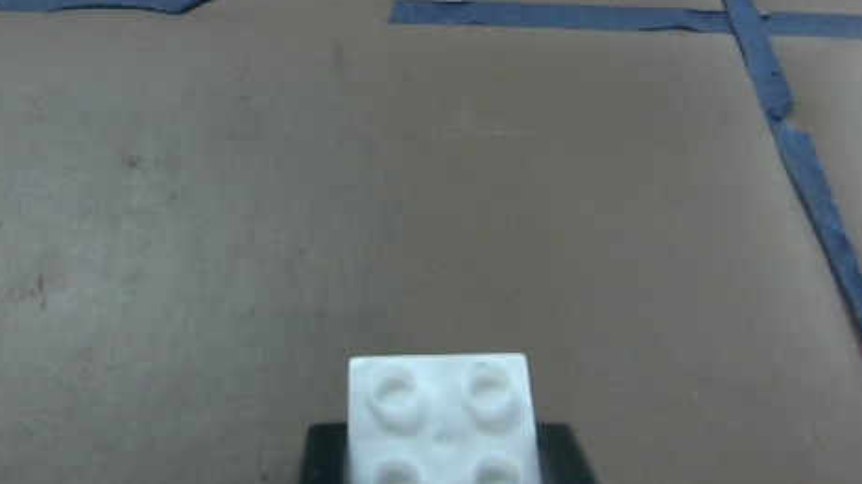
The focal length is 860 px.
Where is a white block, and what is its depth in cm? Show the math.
Location: (443, 473)
Endpoints: (348, 464), (538, 461)
Size in pixels = √((538 - 348)² + (464 - 461)²) = 190 px
Actual size ≈ 3.1 cm
Distance = focal length × actual size / size in pixels = 860 × 3.1 / 190 = 14.0 cm
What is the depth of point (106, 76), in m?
0.23
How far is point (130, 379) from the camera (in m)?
0.18
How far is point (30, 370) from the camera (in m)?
0.18
